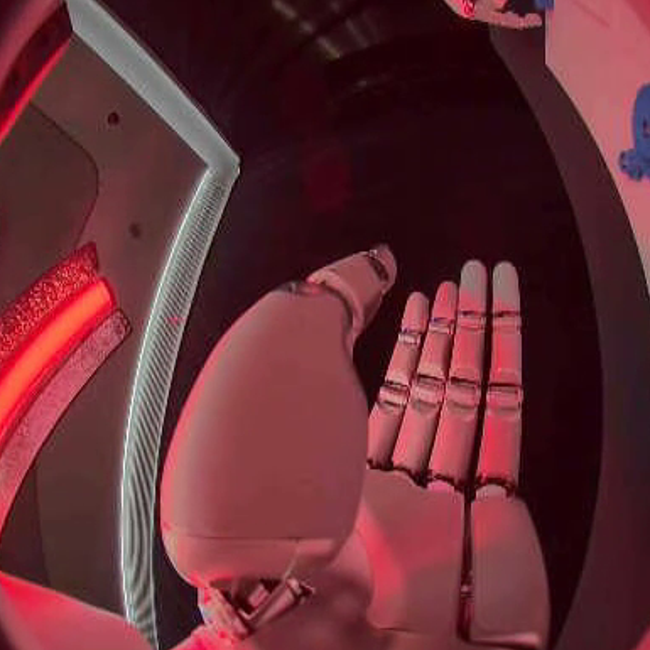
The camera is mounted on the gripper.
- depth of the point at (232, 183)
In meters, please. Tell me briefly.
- Approximately 1.55 m.
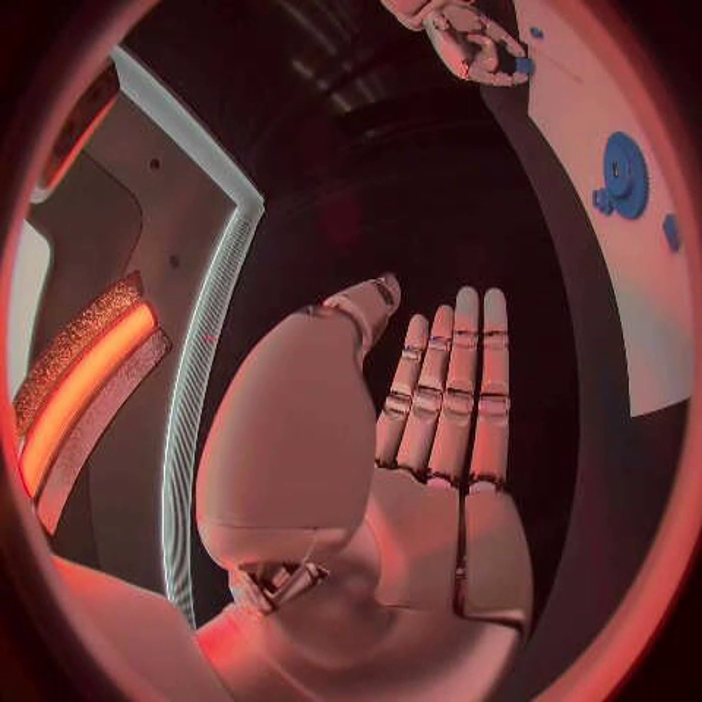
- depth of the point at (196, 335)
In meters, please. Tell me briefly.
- Approximately 1.21 m.
